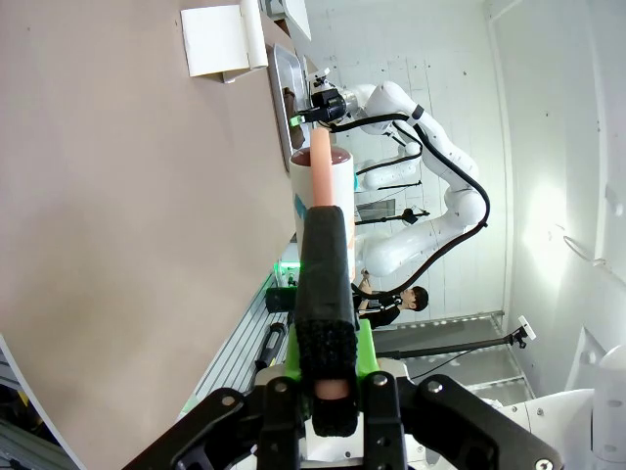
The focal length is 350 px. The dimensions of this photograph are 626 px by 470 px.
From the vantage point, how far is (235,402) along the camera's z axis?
98 mm

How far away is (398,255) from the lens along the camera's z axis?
43.35 inches

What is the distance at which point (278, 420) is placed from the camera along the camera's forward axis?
9.1cm

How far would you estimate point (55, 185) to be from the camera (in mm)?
202

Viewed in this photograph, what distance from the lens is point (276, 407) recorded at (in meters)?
0.096

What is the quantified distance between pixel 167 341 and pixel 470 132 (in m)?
4.388

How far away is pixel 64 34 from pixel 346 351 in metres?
0.309

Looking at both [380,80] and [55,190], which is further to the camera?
[380,80]

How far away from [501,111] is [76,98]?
4.568m

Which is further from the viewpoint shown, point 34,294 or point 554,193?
point 554,193

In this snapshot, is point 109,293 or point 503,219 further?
point 503,219

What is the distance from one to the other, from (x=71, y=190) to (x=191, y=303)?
0.654 feet

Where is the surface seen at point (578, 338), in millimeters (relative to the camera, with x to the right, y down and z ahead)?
(2292, 751, 2485)

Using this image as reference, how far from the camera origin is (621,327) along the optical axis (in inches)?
73.02

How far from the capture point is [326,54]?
387.1 cm

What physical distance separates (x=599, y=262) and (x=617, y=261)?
0.796 ft

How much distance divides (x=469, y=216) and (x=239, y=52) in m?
0.821

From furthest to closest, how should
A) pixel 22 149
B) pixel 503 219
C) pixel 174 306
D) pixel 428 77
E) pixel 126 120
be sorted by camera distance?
pixel 503 219 → pixel 428 77 → pixel 174 306 → pixel 126 120 → pixel 22 149

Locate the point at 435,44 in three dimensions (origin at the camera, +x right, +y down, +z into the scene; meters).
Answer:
(1.396, -2.516, 3.596)

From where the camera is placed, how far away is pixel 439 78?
147.78 inches

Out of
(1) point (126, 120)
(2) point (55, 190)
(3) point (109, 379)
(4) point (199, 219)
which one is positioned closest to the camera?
(2) point (55, 190)

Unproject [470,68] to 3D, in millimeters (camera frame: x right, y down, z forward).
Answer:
(1833, -2248, 3618)

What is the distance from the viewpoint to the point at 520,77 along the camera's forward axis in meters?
3.023
